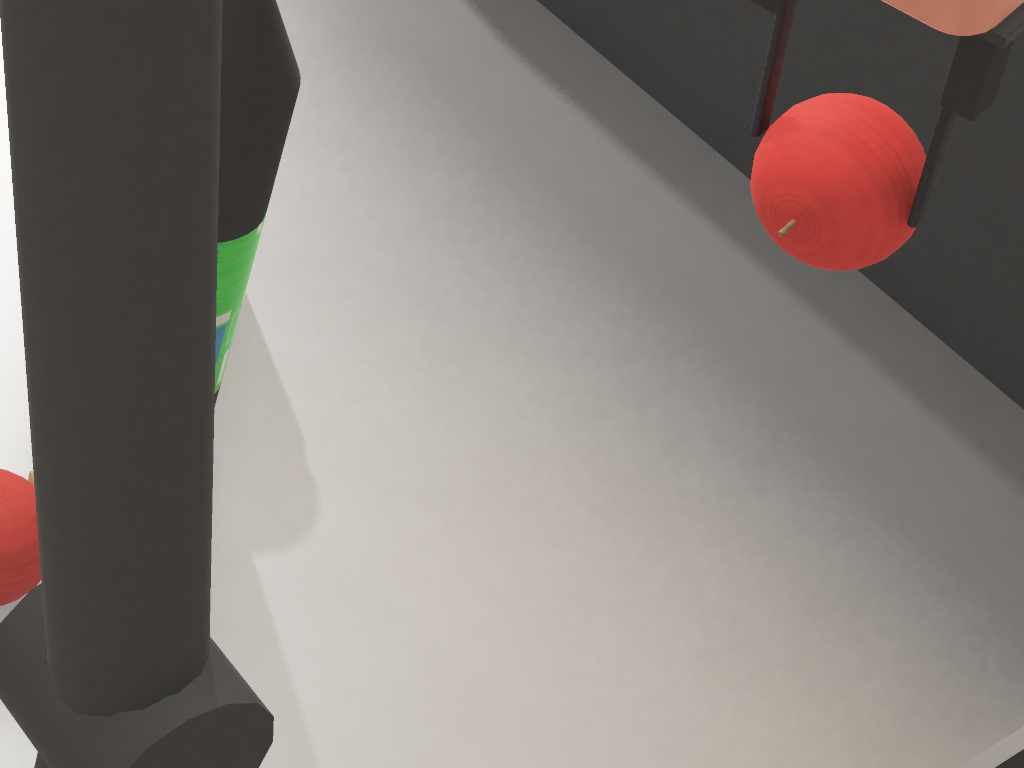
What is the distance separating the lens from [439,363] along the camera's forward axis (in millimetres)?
1312

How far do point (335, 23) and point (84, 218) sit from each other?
0.992 meters

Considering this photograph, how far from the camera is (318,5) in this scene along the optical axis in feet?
5.203

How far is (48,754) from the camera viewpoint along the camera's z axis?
31.69 inches

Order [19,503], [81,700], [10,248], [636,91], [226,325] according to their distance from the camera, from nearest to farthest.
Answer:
[81,700], [19,503], [226,325], [10,248], [636,91]

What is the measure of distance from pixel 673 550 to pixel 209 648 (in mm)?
483

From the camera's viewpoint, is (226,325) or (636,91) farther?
(636,91)

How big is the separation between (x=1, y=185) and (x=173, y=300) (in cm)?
72.2

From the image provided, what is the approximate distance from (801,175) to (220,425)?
44.4 cm

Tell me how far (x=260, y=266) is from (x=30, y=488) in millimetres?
315

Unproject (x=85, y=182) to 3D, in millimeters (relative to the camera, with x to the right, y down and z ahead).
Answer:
(-116, -55, 594)

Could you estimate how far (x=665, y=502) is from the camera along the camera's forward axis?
1.274 metres

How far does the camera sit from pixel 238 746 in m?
0.815

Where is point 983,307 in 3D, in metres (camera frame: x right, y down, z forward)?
(0.313, -0.051, 1.453)

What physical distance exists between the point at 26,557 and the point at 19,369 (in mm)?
193

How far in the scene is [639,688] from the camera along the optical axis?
1.153 meters

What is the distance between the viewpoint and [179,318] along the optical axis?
2.115 feet

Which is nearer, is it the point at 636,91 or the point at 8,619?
the point at 8,619

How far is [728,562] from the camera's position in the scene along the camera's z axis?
1250 mm

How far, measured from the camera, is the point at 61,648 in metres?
0.768

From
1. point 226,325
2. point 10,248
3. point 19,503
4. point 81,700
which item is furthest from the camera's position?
point 10,248

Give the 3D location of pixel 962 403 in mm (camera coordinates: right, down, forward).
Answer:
(295, 13, 1436)

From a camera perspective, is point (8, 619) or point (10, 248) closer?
point (8, 619)
